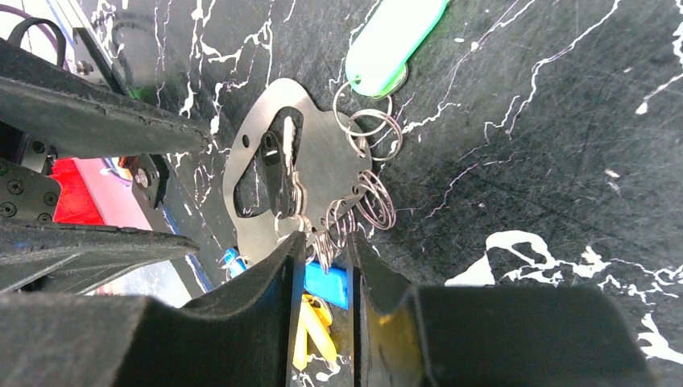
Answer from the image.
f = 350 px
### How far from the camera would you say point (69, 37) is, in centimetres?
I'd say 38.3 cm.

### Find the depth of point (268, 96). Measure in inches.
Maybe 7.2 in.

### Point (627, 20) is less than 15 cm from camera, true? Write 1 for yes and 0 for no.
1

